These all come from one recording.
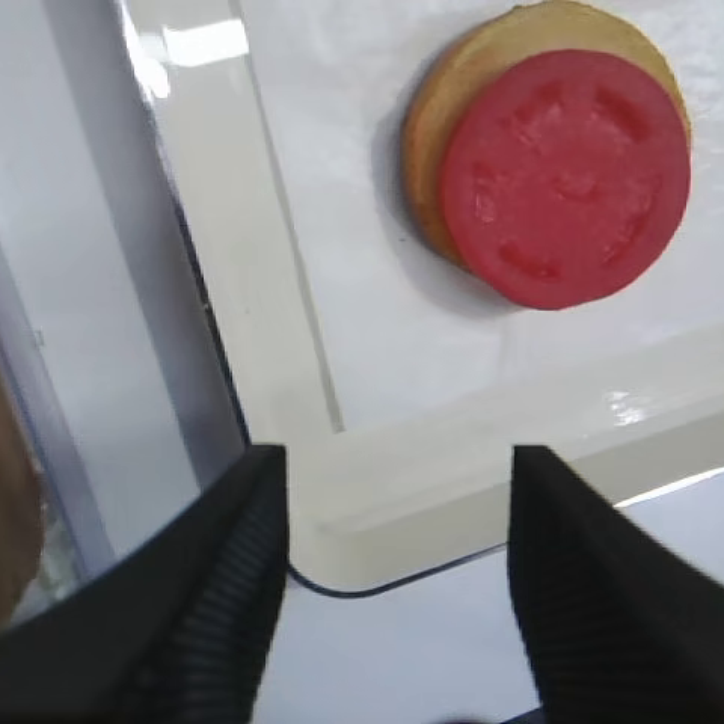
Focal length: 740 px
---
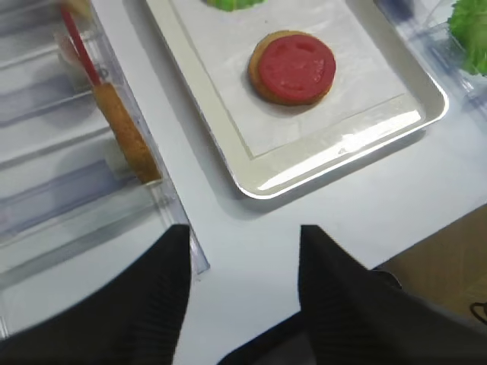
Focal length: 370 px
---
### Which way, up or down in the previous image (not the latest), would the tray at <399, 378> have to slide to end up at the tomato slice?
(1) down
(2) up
2

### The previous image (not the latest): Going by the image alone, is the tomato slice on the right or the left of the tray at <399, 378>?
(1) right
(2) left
1

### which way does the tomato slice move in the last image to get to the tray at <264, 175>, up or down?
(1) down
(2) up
1

